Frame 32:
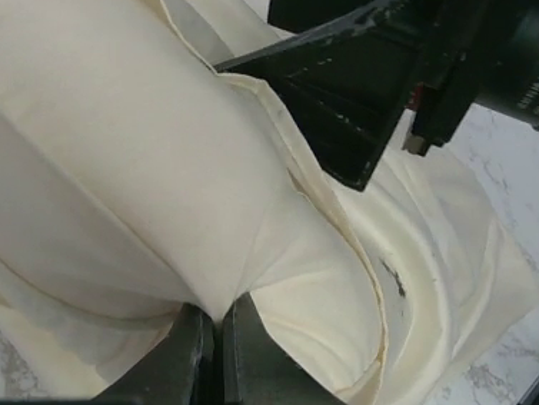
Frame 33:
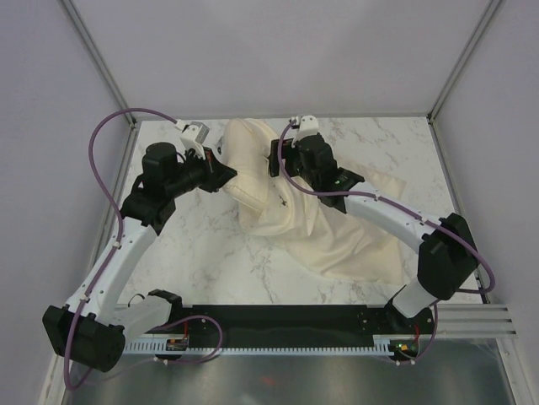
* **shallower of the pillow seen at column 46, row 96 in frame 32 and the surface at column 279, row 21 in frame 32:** The pillow seen at column 46, row 96 in frame 32.
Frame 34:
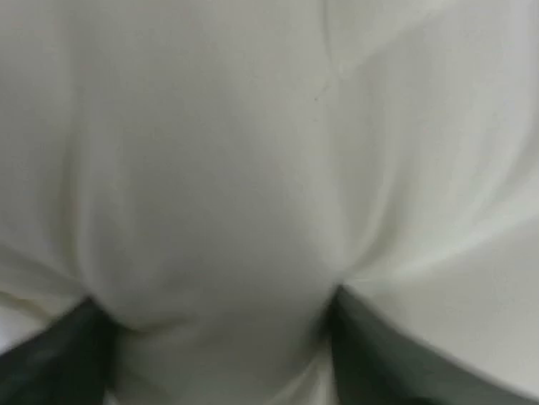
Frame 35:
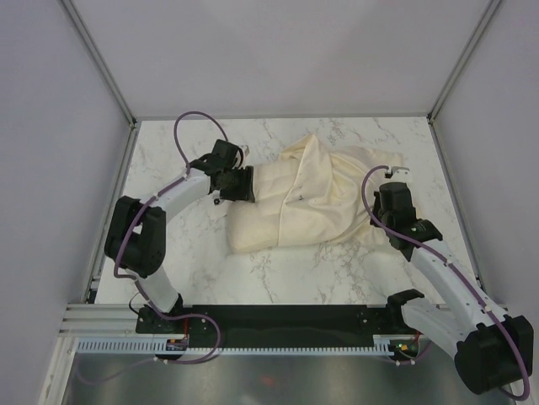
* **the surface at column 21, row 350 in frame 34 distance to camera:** 3.7 inches.
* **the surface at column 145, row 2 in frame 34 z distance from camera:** 4.5 inches.
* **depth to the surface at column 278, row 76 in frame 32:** 8.8 inches.
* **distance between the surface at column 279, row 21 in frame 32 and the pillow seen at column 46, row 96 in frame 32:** 6.3 inches.
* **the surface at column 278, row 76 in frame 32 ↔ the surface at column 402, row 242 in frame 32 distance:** 4.7 inches.
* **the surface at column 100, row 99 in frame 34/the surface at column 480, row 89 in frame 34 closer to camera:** The surface at column 100, row 99 in frame 34.
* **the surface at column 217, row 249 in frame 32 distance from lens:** 6.2 inches.
